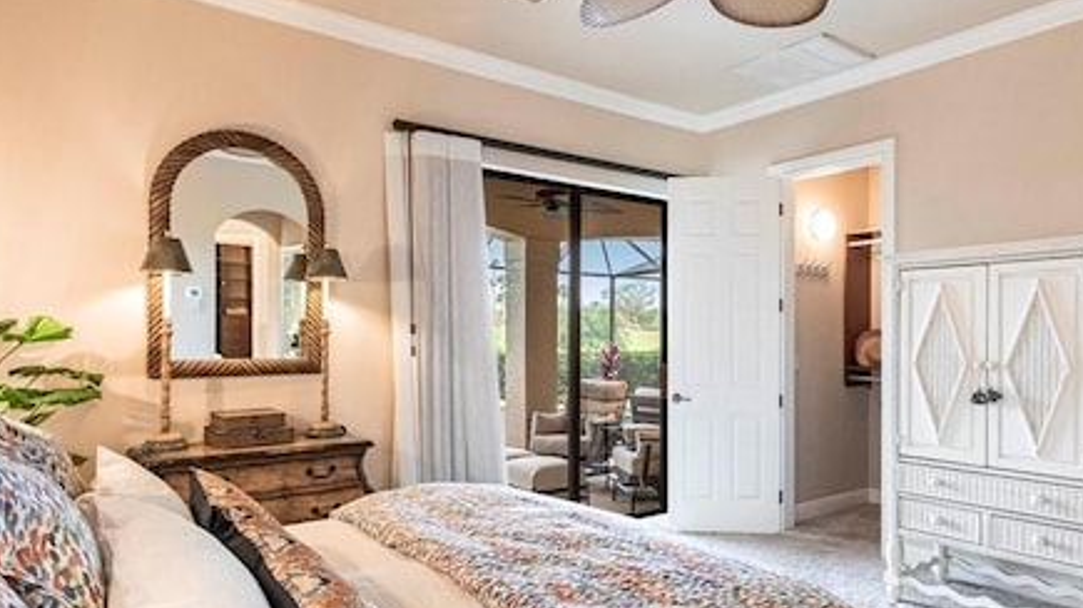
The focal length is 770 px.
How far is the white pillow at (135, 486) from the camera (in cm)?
197.8
